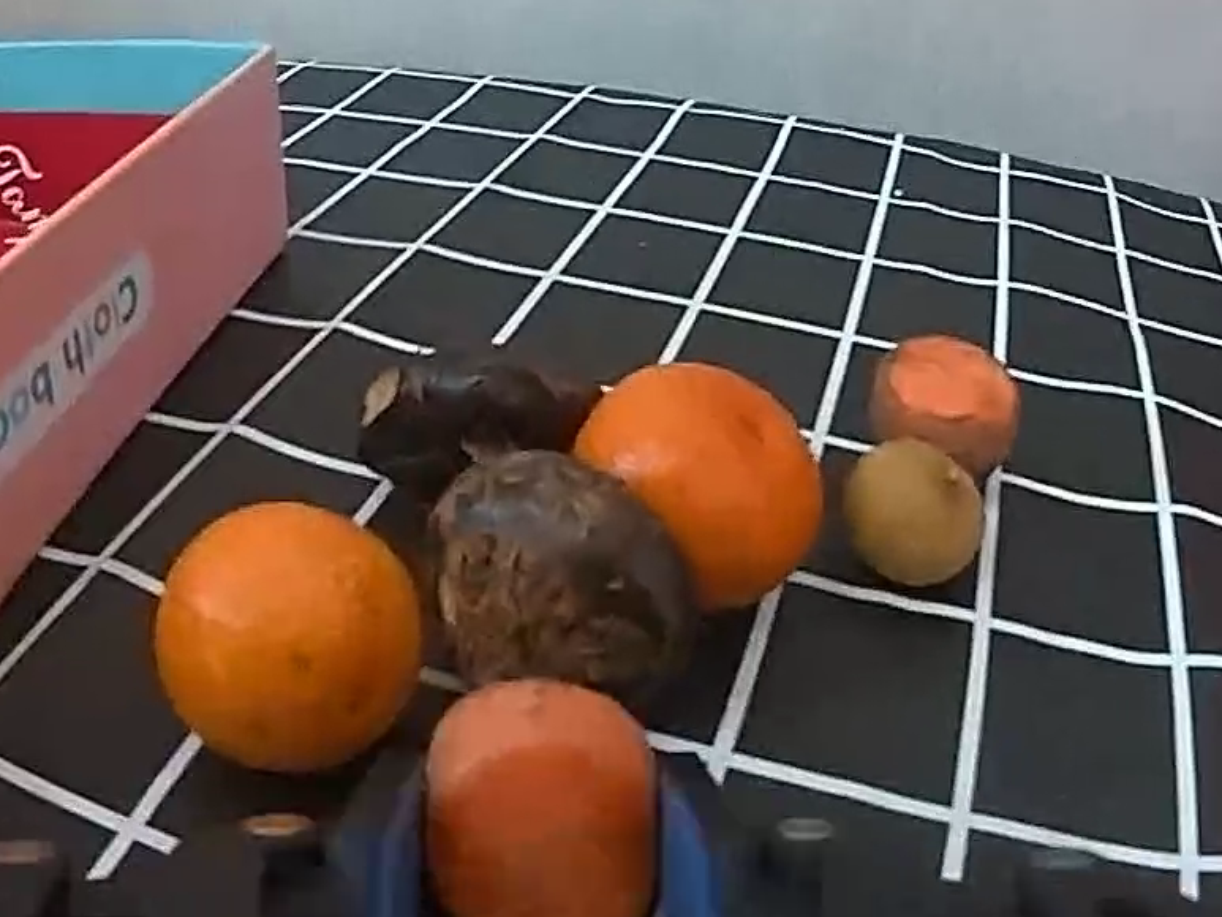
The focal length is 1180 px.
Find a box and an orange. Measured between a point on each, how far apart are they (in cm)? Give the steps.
Box: pixel (108, 184), depth ≈ 21.1 cm
Orange: pixel (696, 441), depth ≈ 18.4 cm
Offset across the image ≈ 11.9 cm
Depth offset = 21.1 - 18.4 = 2.7 cm
Straight-line distance = √(offset across the image² + depth offset²) = √(11.9² + 2.7²) = 12.2 cm
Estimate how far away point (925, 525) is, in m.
0.198
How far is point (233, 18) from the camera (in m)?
0.496
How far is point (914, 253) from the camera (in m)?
0.324
